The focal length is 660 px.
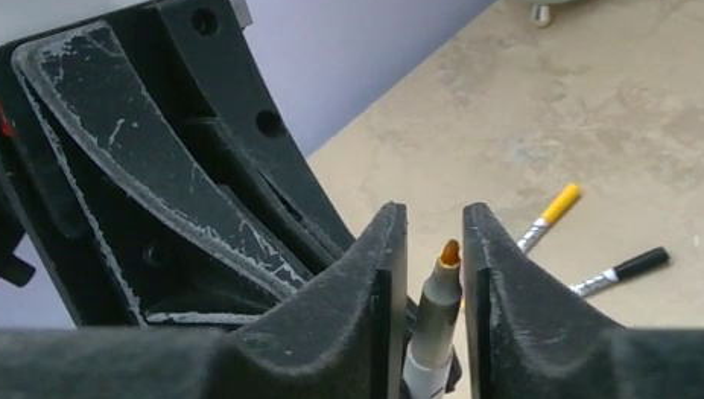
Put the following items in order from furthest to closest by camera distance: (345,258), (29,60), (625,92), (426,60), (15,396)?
(426,60)
(625,92)
(29,60)
(345,258)
(15,396)

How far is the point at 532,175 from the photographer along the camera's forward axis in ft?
1.94

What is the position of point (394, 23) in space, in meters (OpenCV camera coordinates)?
(0.054, -0.220, 0.810)

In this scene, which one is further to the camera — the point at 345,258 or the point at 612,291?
the point at 612,291

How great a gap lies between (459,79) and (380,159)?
0.13 m

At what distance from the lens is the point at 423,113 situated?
28.77 inches

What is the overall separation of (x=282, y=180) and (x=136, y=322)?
56mm

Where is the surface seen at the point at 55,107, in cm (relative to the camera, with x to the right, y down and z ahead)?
(-6.8, -2.2, 16.0)

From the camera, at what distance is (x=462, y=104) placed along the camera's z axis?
2.313 ft

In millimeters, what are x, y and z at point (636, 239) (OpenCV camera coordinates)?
(223, 32, 495)

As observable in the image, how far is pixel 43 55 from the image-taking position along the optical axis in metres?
0.16

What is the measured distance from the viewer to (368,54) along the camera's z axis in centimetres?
81.5

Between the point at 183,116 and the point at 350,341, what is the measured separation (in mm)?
121

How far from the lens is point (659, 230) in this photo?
0.49 metres

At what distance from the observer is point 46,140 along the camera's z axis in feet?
0.56

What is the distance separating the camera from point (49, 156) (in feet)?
0.56

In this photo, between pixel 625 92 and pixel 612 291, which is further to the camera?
pixel 625 92

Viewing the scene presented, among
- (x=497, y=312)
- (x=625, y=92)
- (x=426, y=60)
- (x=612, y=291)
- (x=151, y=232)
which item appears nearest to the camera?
(x=497, y=312)

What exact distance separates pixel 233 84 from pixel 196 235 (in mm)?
43

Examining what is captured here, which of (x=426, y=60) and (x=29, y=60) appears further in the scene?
(x=426, y=60)

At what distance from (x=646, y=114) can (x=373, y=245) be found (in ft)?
1.74

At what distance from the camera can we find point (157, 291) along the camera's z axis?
18.7cm

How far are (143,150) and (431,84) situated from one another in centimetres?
62.0
